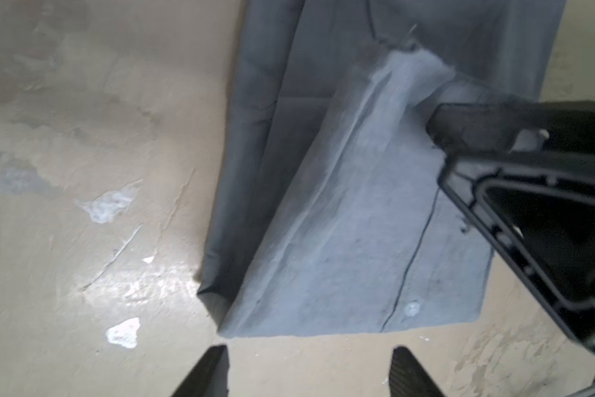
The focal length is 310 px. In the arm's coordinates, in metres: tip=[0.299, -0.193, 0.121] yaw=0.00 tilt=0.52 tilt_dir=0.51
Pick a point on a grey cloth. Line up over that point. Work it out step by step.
Grey cloth: at (368, 259)
Where the gripper would land: (250, 282)
Error right in the picture ≈ 0.072 m
Error up in the picture ≈ -0.009 m (measured parallel to the ground, though from here the point appears above the landing spot)
Picture right, in the arm's axes = (cos(yaw), sin(yaw)) = (cos(0.00), sin(0.00)) = (1.000, 0.000)
Picture up, in the arm's axes = (-sin(yaw), cos(yaw)) = (0.000, 1.000)
Move = error right × picture right + error up × picture up = 0.072 × (1.000, 0.000) + (-0.009) × (0.000, 1.000) = (0.072, -0.009) m
Target = tip + move = (0.299, -0.193) + (0.072, -0.009) = (0.371, -0.202) m
Distance to move = √(0.072² + (-0.009)²) = 0.073 m
Already lined up (within 0.02 m)? 0.073 ≥ 0.02, so no
